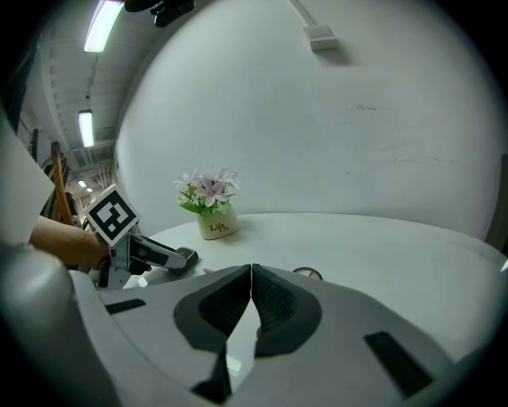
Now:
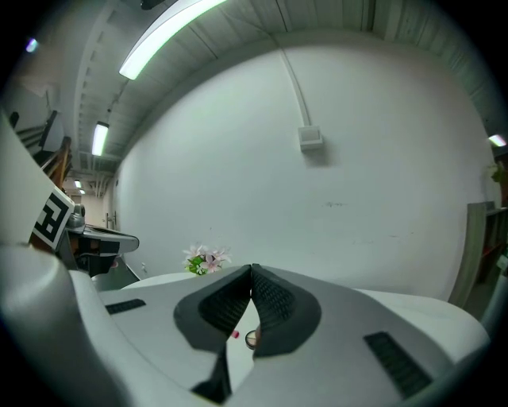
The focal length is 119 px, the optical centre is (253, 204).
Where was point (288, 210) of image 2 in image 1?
[307, 118]
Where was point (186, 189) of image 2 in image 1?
[180, 133]
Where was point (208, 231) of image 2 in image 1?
[211, 171]
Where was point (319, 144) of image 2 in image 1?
[332, 41]
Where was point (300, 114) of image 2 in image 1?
[302, 21]
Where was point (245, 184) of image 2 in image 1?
[247, 99]
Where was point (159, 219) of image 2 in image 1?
[160, 178]
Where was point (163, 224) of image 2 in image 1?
[165, 183]
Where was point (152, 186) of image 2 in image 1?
[148, 148]
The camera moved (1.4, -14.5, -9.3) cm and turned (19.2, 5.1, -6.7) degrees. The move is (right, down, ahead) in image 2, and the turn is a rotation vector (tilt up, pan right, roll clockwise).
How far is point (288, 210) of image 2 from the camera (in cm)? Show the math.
Match in image 1: (307, 118)
Lens distortion: too large to triangulate
Depth by eye ≈ 45.7 cm
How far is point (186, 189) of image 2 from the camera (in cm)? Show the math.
Match in image 1: (180, 133)
Lens distortion: too large to triangulate
Depth by eye ≈ 68.7 cm
